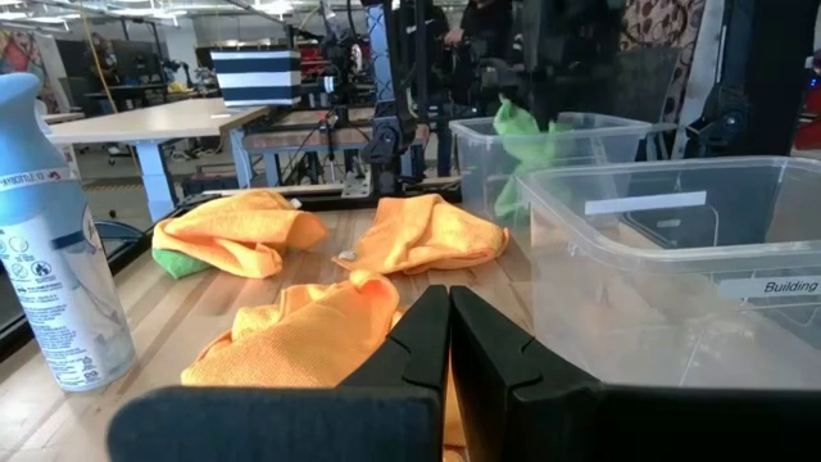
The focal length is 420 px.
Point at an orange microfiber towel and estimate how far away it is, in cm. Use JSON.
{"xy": [426, 236], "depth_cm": 58.1}
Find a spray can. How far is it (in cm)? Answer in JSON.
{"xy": [53, 254], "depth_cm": 30.0}
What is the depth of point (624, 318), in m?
0.234
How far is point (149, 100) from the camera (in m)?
3.794
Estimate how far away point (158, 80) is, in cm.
385.1
